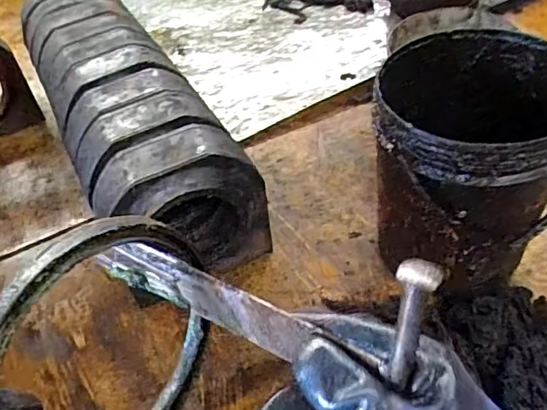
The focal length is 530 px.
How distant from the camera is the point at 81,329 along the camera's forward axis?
1.015 metres

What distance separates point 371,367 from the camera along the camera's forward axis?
0.938 ft

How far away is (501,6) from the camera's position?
1.623 m

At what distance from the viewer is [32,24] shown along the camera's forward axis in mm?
1286

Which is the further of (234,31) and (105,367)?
(234,31)

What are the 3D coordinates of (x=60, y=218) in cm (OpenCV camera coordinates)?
(-49.6, 3.2, 122.5)

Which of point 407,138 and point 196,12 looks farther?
point 196,12

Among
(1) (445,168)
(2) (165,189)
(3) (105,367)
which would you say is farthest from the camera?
(3) (105,367)

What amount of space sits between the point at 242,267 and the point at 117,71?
0.453 meters

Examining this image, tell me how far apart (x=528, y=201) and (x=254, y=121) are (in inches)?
28.97

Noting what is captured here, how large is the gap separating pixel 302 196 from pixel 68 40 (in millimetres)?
628

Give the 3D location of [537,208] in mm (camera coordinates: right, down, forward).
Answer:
(401, 5, 826)

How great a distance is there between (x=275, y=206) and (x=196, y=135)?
12.96 inches

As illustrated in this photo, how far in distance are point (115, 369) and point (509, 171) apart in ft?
2.386

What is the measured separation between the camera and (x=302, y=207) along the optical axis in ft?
3.840

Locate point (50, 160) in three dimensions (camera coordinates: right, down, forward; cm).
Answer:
(-58.7, -11.7, 138.3)

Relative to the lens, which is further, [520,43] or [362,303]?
[362,303]

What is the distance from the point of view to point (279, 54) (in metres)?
1.572

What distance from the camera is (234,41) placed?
167.8cm

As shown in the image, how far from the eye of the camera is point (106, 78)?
1022mm

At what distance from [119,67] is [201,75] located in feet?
1.728

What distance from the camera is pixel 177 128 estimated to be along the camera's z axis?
92.3 cm

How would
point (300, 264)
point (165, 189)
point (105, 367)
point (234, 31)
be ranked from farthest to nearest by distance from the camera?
point (234, 31), point (300, 264), point (105, 367), point (165, 189)
